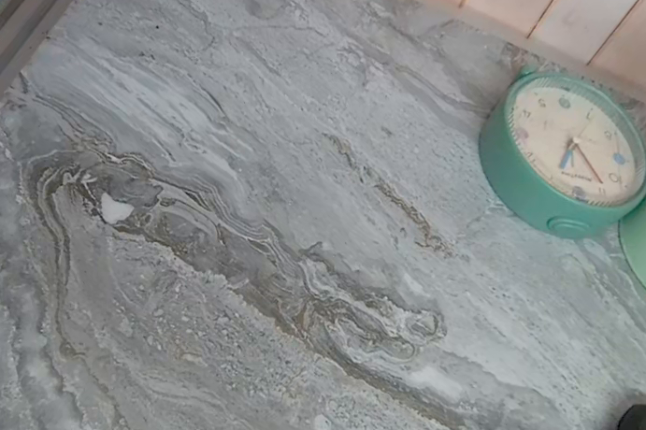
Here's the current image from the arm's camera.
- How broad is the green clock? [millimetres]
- Around 118mm across.
